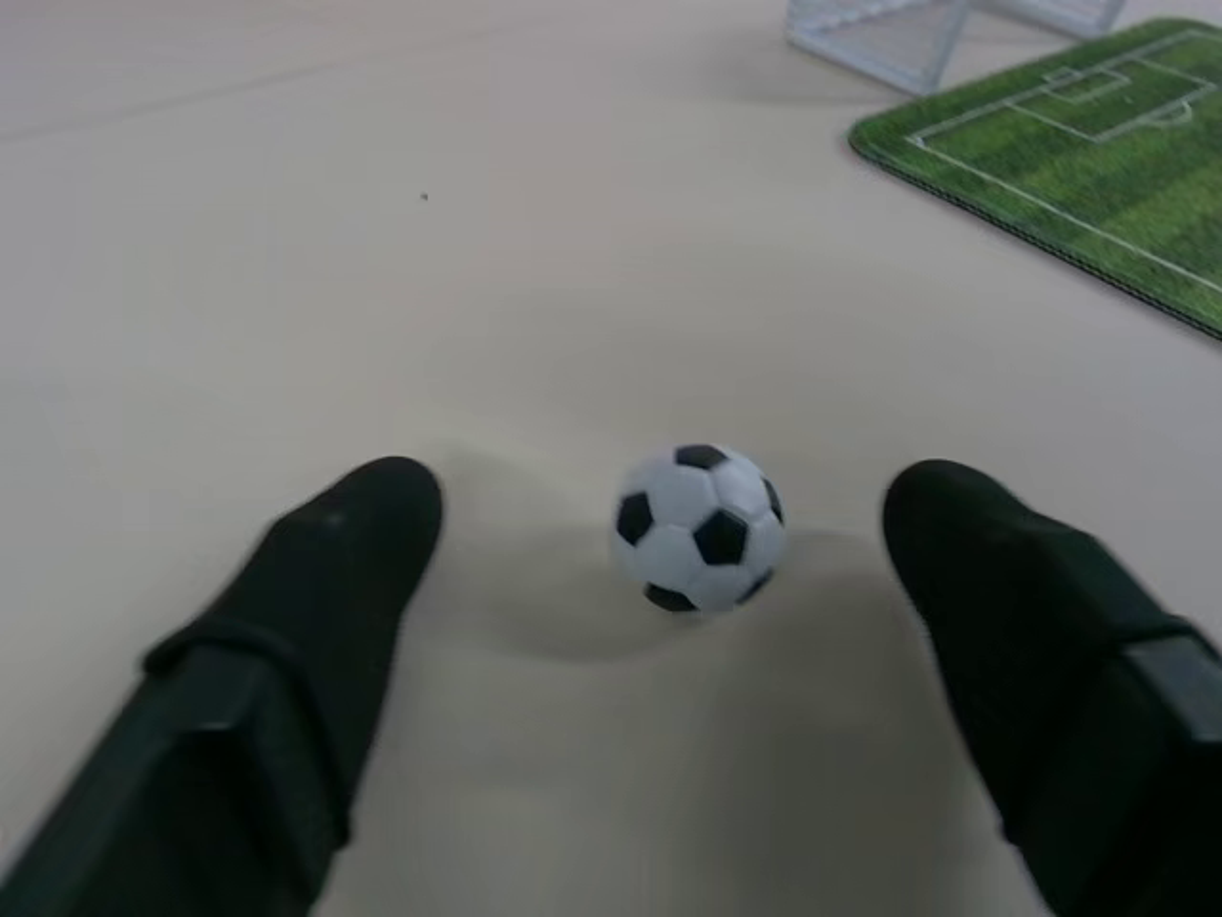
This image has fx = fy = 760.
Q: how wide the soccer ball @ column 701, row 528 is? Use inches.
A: Approx. 0.8 inches.
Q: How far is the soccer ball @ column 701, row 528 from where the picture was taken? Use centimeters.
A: Approx. 9.0 centimeters.
